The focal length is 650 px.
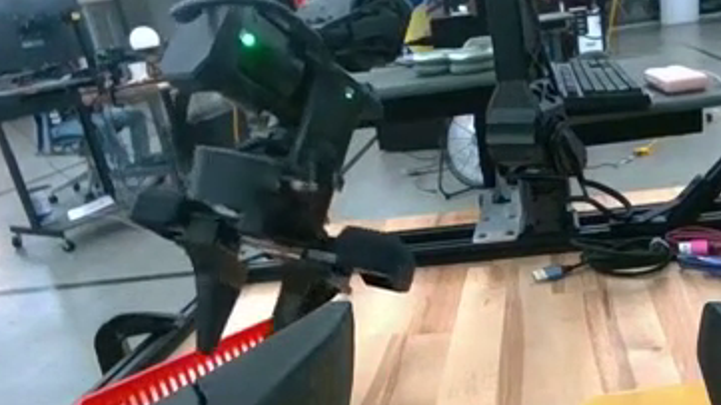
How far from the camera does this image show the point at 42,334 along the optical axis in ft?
9.462

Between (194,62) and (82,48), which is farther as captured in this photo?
(82,48)

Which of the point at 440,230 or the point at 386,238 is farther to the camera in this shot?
the point at 440,230

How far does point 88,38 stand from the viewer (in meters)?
3.822

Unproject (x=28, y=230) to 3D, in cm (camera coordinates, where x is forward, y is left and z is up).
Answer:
(392.8, 180.5, -15.9)

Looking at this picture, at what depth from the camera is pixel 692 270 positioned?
1.857 feet

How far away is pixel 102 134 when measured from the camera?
3.888 metres

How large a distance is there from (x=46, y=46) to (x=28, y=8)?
200 mm

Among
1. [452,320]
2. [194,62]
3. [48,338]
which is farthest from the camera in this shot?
[48,338]

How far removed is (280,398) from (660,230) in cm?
64.8

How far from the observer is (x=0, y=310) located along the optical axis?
3.238 m

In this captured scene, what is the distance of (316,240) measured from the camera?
42.9 cm

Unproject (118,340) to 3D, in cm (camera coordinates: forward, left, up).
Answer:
(65.4, 22.4, -13.1)

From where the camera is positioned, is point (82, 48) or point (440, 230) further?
point (82, 48)

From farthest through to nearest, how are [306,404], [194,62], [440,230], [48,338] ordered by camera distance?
1. [48,338]
2. [440,230]
3. [194,62]
4. [306,404]

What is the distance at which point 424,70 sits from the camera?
102.4cm

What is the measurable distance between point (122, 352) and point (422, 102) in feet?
1.700

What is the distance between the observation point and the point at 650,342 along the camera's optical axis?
0.474m

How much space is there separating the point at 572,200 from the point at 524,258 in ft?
0.274

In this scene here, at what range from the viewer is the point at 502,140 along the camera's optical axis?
64.2 cm

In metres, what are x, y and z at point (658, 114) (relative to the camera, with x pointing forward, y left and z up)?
(0.955, -0.466, 0.139)

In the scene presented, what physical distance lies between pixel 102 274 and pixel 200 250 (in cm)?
322.6

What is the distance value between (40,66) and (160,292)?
153.8 centimetres
